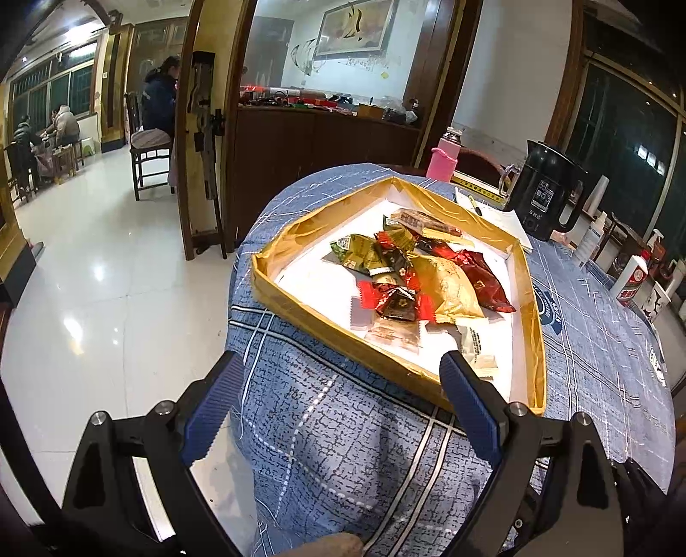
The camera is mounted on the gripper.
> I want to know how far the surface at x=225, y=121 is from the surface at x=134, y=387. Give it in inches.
47.1 in
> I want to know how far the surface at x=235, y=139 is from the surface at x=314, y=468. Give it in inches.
49.6 in
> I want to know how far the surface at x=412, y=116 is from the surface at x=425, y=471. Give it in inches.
69.2 in
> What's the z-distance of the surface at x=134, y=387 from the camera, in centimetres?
73.8 cm
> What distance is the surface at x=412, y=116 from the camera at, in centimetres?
137.9 cm
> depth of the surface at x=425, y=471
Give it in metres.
0.117 m
